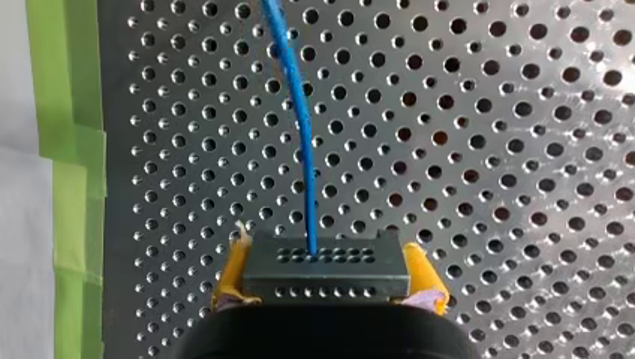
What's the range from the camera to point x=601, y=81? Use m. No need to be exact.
0.23 meters
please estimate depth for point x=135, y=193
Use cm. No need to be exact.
31 centimeters
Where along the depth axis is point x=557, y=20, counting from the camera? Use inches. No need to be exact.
9 inches
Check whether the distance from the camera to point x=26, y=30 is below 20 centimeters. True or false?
false
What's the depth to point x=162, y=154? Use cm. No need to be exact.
30 centimeters
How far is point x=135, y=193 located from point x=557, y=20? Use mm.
272 millimeters
